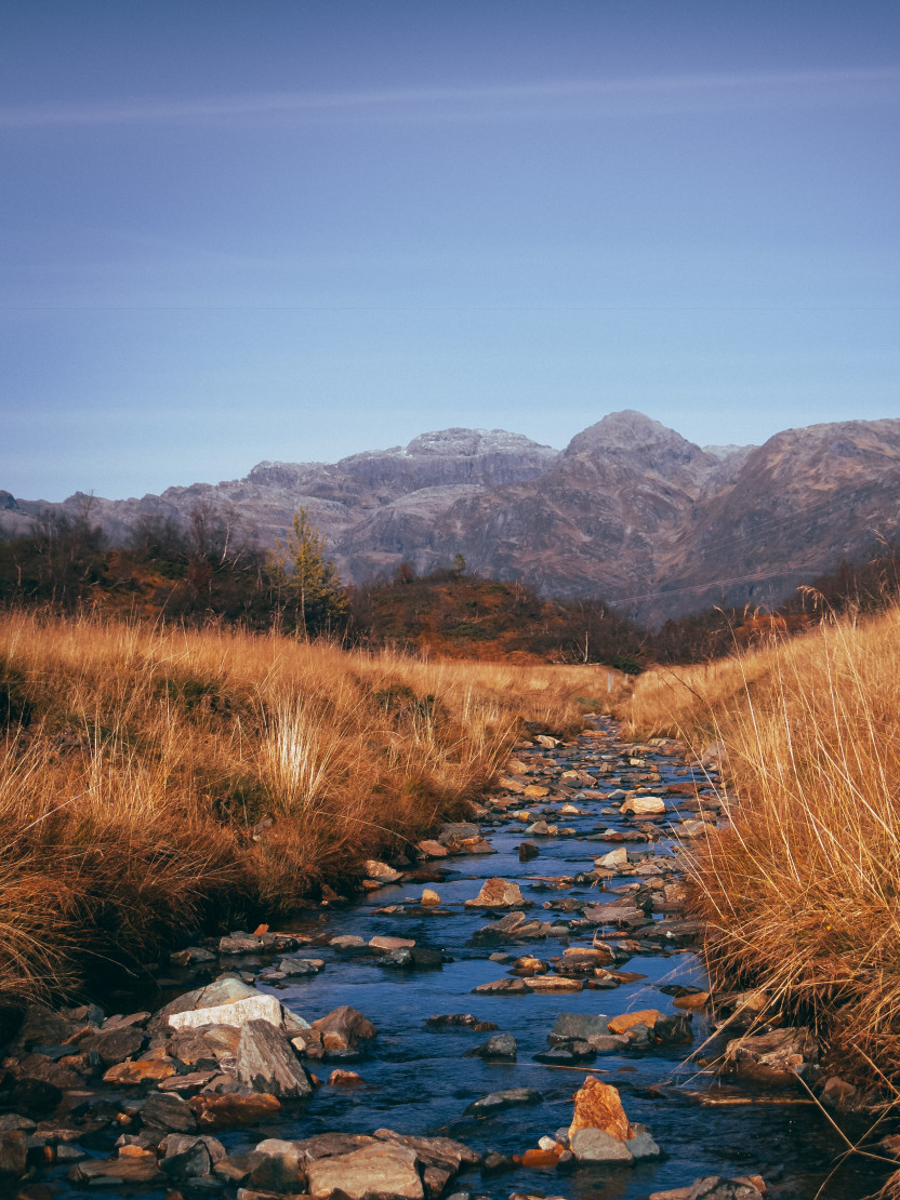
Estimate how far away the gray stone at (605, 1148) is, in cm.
325.8
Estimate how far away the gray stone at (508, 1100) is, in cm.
365.6
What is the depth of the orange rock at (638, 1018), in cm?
443.0
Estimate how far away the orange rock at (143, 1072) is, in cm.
386.5
